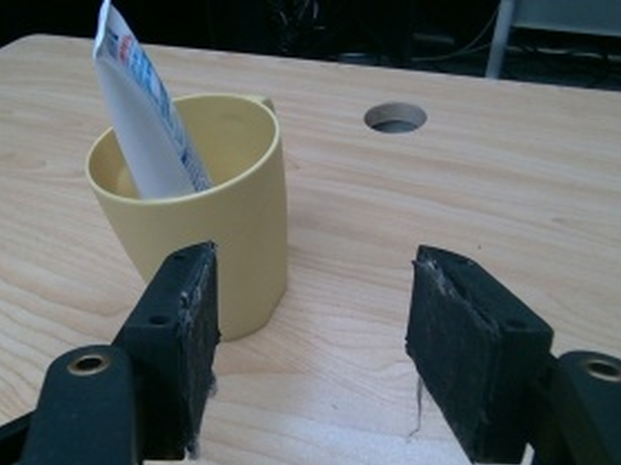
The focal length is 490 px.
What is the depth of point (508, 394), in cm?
7.5
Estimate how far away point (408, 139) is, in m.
0.369
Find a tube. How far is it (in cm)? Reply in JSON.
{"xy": [143, 114], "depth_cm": 16.0}
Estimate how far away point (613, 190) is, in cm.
30.2
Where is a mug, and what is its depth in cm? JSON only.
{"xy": [199, 216], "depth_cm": 18.7}
